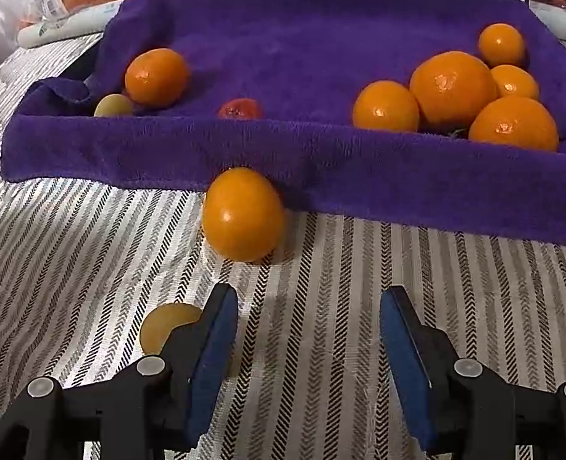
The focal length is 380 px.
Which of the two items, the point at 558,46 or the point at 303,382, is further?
the point at 558,46

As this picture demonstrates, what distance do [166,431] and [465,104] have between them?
166 mm

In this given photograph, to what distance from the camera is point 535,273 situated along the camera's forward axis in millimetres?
130

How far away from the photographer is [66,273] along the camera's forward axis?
6.29 inches

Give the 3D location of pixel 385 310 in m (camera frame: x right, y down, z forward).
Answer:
(0.031, 0.025, 0.113)

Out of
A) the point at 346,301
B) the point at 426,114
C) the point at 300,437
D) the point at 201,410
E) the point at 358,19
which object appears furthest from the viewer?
the point at 358,19

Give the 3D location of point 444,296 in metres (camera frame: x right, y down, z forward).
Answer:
(0.060, 0.026, 0.132)

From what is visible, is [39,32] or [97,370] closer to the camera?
[97,370]

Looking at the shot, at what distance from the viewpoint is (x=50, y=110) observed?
0.20 metres

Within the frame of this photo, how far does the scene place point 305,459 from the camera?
0.10 meters

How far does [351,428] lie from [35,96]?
253 mm

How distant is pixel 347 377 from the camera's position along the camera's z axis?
4.71 inches

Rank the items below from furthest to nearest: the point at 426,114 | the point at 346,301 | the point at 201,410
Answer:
the point at 426,114
the point at 346,301
the point at 201,410

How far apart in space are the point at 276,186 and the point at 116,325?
89 millimetres

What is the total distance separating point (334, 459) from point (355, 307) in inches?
2.19

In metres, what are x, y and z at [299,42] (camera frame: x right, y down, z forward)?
(0.011, -0.137, 0.255)

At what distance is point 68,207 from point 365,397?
0.574ft

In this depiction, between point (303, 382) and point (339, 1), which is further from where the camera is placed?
point (339, 1)

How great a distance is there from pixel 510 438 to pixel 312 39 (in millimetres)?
272

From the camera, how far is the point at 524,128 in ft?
0.41

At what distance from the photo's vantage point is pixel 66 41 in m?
0.36

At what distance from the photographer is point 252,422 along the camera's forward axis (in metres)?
0.11

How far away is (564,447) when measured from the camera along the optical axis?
0.05m
